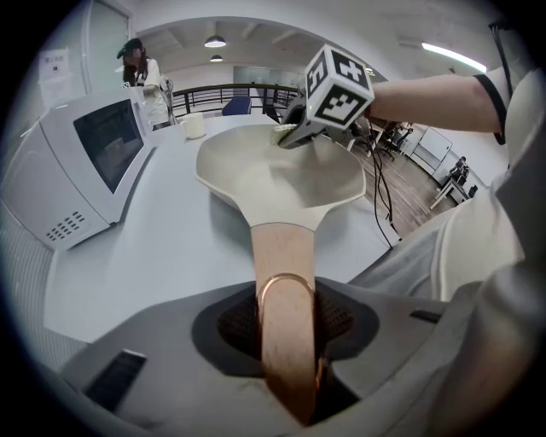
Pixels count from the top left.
(1) How far does the camera sit from the spot at pixel (239, 154)? No need to be exact.
Solution: 27 cm or so.
(2) What's the camera's distance to the spot at pixel (332, 149)? No need to be exact.
Solution: It's about 26 cm away.
(3) How far off is the spot at pixel (174, 268) from whoever took this picture? No need to be exact.
Solution: Roughly 15 cm from the viewpoint.
(4) Give me the depth of the spot at pixel (357, 218). No need to be exact.
Solution: Approximately 25 cm.
(5) Which is at a greater distance from the camera, the spot at pixel (249, 115) or the spot at pixel (195, 200)?
Solution: The spot at pixel (249, 115) is the more distant one.
(6) Estimate how far from the lens the spot at pixel (284, 276) is. No need to be exact.
Solution: Roughly 10 cm.
